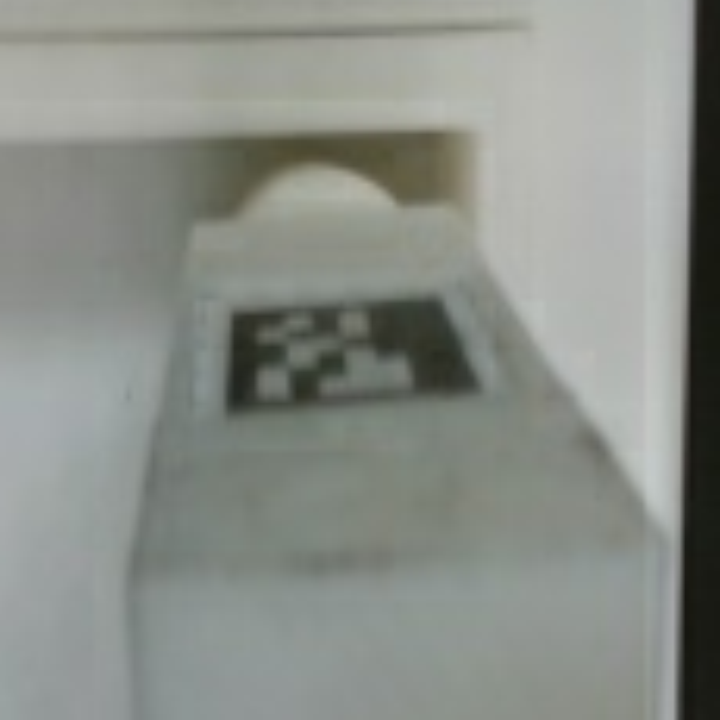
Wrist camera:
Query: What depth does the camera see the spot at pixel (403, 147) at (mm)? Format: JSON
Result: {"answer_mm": 130}
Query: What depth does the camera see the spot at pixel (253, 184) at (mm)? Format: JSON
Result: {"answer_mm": 147}
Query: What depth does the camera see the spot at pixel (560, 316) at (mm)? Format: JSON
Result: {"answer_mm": 129}
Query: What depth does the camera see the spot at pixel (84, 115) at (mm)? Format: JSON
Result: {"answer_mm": 119}
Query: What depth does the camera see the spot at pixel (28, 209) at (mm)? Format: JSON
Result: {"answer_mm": 143}
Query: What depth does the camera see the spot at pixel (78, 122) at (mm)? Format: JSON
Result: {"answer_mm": 119}
